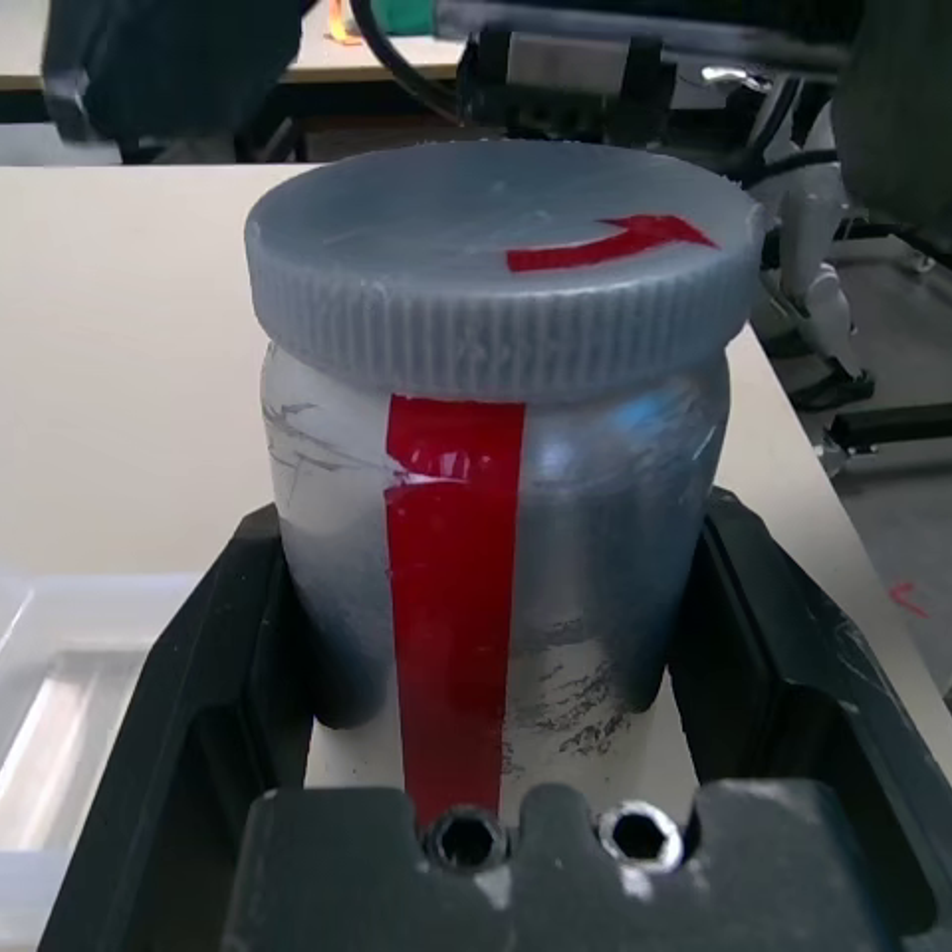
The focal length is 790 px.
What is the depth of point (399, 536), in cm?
8.2
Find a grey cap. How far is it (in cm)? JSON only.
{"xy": [457, 268], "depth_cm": 7.1}
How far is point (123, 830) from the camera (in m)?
0.073
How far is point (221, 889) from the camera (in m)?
0.086
